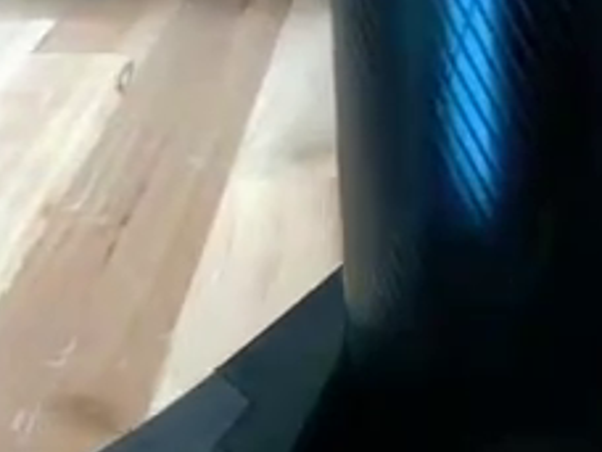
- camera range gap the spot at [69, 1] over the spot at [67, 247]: 13 cm
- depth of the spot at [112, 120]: 28 cm
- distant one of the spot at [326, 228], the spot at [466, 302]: The spot at [326, 228]
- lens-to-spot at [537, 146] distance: 6 cm
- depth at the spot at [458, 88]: 6 cm
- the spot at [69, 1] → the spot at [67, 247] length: 16 cm
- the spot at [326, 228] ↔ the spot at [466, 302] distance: 16 cm
